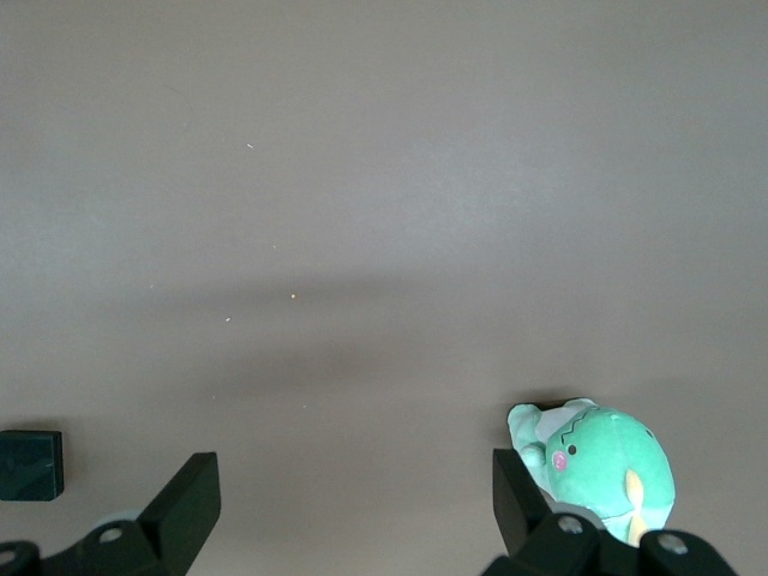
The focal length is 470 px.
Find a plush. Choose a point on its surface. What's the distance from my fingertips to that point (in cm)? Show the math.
Where the fingertips would meet: at (356, 458), depth ≈ 16.4 cm
Plush: at (595, 459), depth ≈ 38.7 cm
Ahead = object depth − fingertip depth = 38.7 − 16.4 = 22.3 cm
Right of the fingertips ≈ 18.6 cm
Down from the fingertips ≈ 8.2 cm
Distance = √(ahead² + right² + down²) = √(22.3² + 18.6² + 8.2²) = 30.2 cm
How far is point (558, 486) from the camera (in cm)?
41.0
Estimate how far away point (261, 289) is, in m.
0.544
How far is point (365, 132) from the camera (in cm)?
52.1
